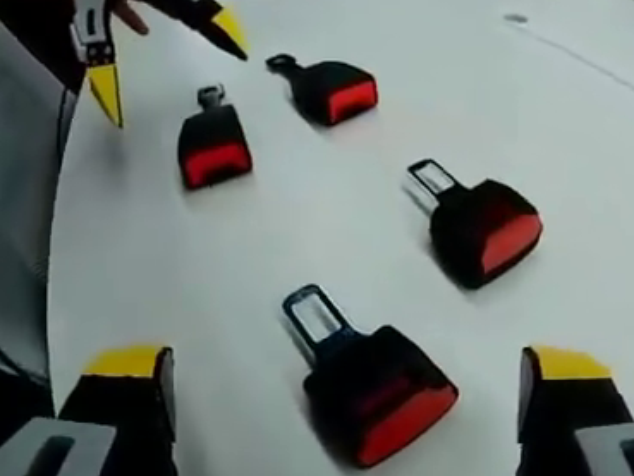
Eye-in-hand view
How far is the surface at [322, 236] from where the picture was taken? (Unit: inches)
8.7 inches
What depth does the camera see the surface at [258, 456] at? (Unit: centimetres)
14.4 centimetres
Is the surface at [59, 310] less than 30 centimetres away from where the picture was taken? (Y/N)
Y
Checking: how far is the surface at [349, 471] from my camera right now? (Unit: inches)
5.3 inches
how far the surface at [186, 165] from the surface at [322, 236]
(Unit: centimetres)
11.0 centimetres
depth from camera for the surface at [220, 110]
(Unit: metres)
0.272 metres
